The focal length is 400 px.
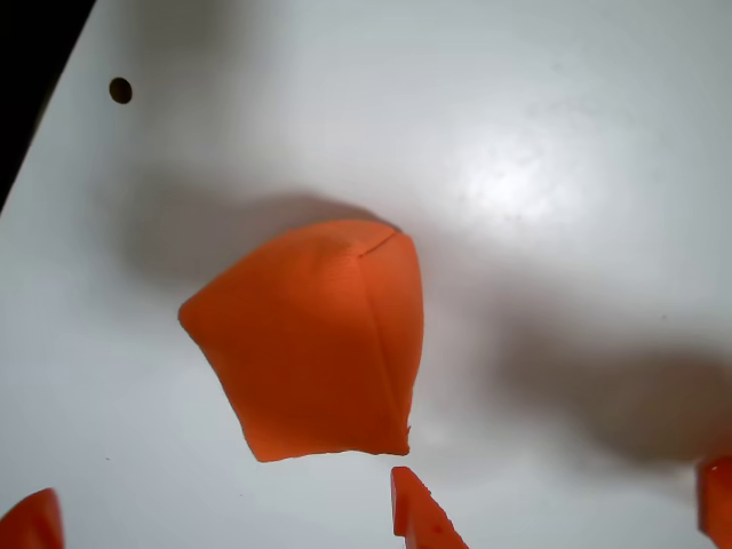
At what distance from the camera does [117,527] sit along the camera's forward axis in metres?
0.251

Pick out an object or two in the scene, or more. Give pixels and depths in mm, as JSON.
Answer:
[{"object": "glossy white table", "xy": [549, 137], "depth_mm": 135}, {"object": "plump orange fabric bag", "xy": [310, 343], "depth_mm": 101}]

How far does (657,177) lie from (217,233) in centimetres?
16.8

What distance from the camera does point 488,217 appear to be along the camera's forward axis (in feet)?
0.481

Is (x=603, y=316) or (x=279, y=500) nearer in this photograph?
(x=603, y=316)

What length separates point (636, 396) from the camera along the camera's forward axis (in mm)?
166

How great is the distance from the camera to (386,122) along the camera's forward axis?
147mm

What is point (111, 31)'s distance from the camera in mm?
143

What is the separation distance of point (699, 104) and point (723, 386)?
112 mm

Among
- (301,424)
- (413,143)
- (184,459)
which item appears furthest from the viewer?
(184,459)

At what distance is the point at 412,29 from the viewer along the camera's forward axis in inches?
5.21

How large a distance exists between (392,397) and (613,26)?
0.130 meters

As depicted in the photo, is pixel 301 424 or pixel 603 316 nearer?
pixel 301 424

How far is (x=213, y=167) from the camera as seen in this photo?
0.161 metres

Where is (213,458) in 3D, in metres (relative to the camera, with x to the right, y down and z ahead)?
(-0.085, 0.100, 0.224)

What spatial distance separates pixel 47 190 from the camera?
0.167 m

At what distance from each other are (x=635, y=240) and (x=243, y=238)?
5.99 inches

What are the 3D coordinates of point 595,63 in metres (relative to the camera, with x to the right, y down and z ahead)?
(0.073, -0.069, 0.125)
